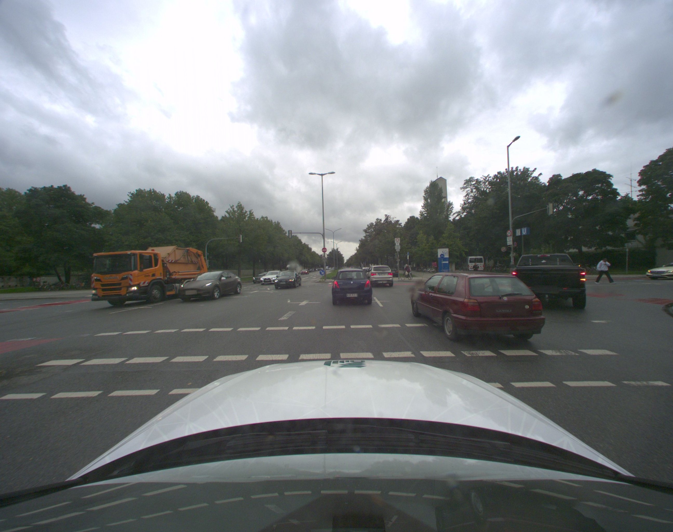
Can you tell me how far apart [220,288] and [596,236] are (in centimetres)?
3935

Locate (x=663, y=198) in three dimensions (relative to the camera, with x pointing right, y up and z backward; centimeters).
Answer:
(3426, 692, -2681)

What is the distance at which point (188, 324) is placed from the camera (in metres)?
7.28

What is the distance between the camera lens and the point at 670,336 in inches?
208

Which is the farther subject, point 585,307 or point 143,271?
point 143,271

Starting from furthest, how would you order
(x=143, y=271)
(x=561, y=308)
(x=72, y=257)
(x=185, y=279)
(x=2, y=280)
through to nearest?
(x=2, y=280)
(x=72, y=257)
(x=185, y=279)
(x=143, y=271)
(x=561, y=308)

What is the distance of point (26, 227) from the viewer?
104 feet

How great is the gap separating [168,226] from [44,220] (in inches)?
505

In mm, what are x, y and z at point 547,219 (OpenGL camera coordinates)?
(25470, 5536, -31123)

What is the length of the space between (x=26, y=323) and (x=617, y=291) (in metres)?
26.4

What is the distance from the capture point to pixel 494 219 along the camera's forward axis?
121 feet

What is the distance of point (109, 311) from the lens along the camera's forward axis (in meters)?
11.4

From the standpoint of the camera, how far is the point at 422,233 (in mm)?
51136

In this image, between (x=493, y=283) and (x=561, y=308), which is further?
(x=493, y=283)

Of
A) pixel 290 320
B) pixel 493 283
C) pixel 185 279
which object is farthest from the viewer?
pixel 493 283

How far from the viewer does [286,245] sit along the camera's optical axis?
6857 centimetres

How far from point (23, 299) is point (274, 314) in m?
31.2

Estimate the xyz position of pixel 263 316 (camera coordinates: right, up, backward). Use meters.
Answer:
(-2.52, -1.67, -8.16)

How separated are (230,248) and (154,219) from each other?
10480 mm

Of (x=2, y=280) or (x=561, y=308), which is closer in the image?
(x=561, y=308)

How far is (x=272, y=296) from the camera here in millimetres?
14527

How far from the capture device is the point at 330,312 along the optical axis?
8664 millimetres

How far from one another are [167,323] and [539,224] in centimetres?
4012
